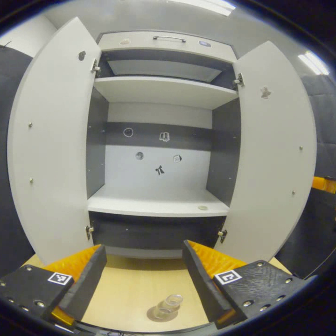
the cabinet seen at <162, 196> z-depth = 58 cm.
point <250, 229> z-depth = 34 cm.
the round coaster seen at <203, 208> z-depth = 49 cm.
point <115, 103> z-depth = 62 cm.
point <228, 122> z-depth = 53 cm.
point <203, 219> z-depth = 68 cm.
